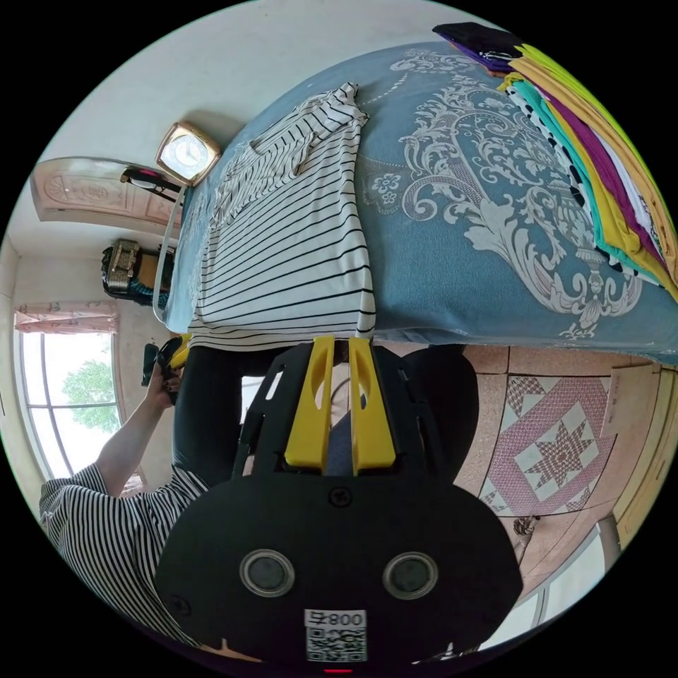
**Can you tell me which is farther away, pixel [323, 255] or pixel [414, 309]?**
pixel [323, 255]

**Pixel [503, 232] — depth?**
around 19.4 cm

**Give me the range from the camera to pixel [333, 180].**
around 36.2 cm

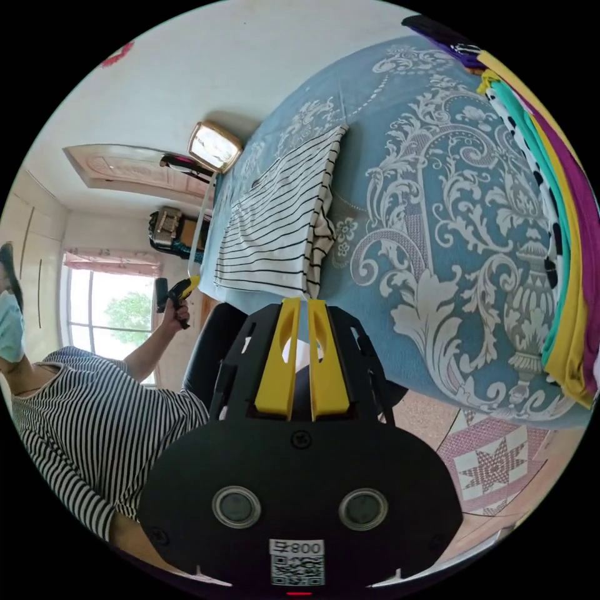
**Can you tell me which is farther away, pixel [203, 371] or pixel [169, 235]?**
pixel [169, 235]

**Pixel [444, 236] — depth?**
around 18.7 cm

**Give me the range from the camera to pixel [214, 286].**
around 111.6 cm

